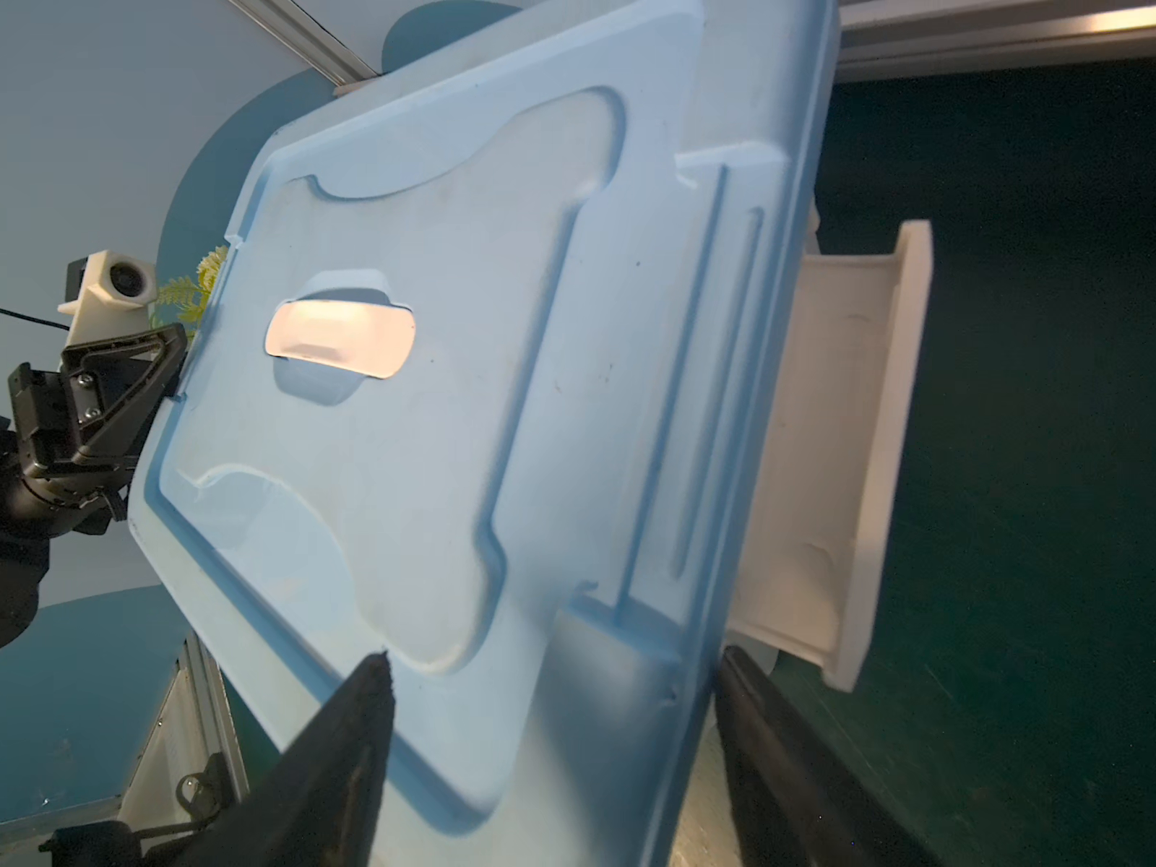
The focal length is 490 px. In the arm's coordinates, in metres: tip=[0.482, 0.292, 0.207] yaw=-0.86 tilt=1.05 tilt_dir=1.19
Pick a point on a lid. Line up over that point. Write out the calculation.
Lid: at (446, 376)
Spot straight below the gripper: (551, 675)
Error right in the image: about -0.036 m
Error up in the image: about 0.072 m
Image right, in the arm's axes = (cos(yaw), sin(yaw)) = (cos(-0.86), sin(-0.86)) = (0.652, -0.758)
Image up, in the arm's axes = (-sin(yaw), cos(yaw)) = (0.758, 0.652)
Move = error right * image right + error up * image up = -0.036 * (0.652, -0.758) + 0.072 * (0.758, 0.652) = (0.031, 0.074) m
Target = tip + move = (0.482, 0.292) + (0.031, 0.074) = (0.513, 0.366) m
Length of the move = sqrt(0.031^2 + 0.074^2) = 0.080 m
Lined up before moving (within 0.02 m)? 0.080 >= 0.02, so no
